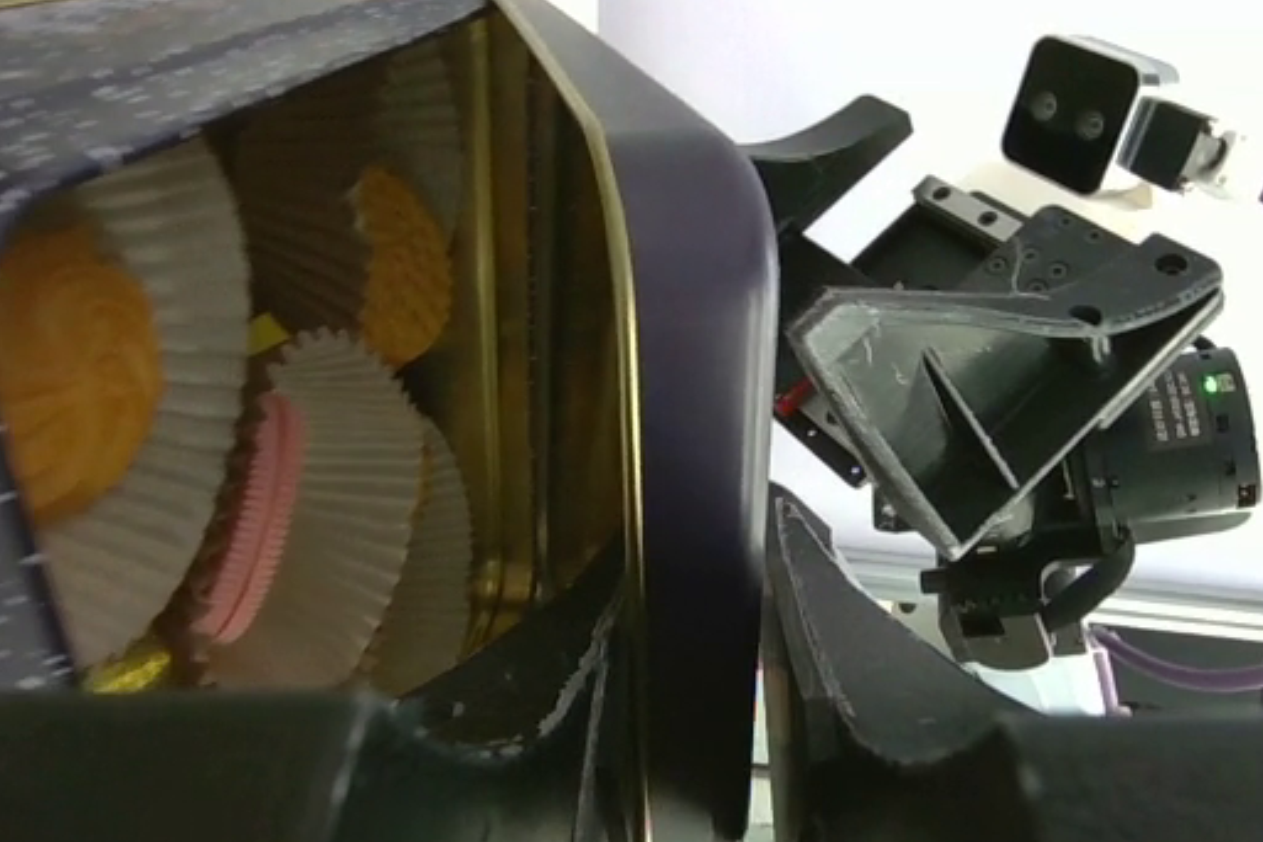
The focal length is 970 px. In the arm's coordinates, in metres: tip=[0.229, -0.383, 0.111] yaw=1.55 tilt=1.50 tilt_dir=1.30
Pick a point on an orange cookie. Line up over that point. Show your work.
Orange cookie: at (72, 350)
Going straight down, the gripper lands at: (264, 499)
Offset right in the image ~ 0.005 m, ignoring height (the point only appears left of the landing spot because of the viewpoint)
Offset up in the image ~ 0.036 m
Image right, in the arm's axes = (cos(yaw), sin(yaw)) = (cos(1.55), sin(1.55)) = (0.021, 1.000)
Image up, in the arm's axes = (-sin(yaw), cos(yaw)) = (-1.000, 0.021)
Move = offset right * image right + offset up * image up = 0.005 * (0.021, 1.000) + 0.036 * (-1.000, 0.021) = (-0.036, 0.006) m
Target = tip + move = (0.229, -0.383) + (-0.036, 0.006) = (0.193, -0.377) m
Length of the move = sqrt((-0.036)**2 + 0.006**2) = 0.036 m
Lined up before moving (within 0.02 m)? 0.036 >= 0.02, so no
